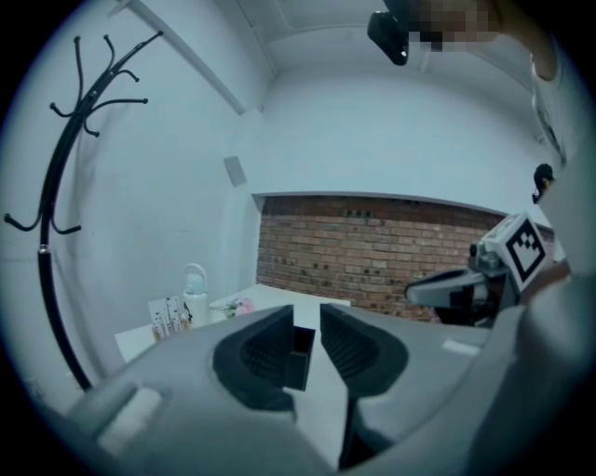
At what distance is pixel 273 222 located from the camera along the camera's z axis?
3.608 ft

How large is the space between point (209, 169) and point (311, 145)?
0.72m

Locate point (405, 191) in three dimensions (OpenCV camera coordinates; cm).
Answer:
(62.5, -27.4, 73.3)

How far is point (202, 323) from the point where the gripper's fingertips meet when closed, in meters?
0.45

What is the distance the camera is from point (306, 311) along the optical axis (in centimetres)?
58.1

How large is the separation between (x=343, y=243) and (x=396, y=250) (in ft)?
1.21

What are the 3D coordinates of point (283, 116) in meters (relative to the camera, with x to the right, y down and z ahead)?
(-0.176, -1.028, 0.992)

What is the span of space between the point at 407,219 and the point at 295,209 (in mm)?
812

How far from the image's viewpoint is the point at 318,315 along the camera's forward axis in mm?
551

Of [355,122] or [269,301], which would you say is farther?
[355,122]

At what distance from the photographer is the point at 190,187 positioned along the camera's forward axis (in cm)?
65.9

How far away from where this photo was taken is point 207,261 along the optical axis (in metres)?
0.81

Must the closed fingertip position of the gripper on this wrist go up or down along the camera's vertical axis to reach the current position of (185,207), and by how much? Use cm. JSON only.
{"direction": "up", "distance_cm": 20.9}

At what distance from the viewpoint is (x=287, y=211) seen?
1076 mm

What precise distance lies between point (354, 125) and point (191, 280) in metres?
1.27

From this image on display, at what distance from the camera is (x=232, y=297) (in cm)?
61.0

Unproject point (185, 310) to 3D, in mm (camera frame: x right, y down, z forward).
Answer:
(-351, 226, 314)

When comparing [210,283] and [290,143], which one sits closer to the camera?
[210,283]

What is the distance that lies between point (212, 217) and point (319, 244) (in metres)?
0.76

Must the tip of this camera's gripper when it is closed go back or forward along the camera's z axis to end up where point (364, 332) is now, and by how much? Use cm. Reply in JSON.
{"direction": "back", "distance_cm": 5.4}

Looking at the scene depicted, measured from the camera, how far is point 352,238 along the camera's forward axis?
3.065ft

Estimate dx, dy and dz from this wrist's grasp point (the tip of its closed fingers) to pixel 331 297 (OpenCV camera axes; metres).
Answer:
(0.184, 0.385, 0.826)

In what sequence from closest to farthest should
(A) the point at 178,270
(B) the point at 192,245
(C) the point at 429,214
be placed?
(A) the point at 178,270 < (B) the point at 192,245 < (C) the point at 429,214

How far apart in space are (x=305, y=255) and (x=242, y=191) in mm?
667

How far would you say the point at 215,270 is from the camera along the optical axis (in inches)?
34.45

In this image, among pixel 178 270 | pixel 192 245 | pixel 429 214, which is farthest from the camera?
pixel 429 214
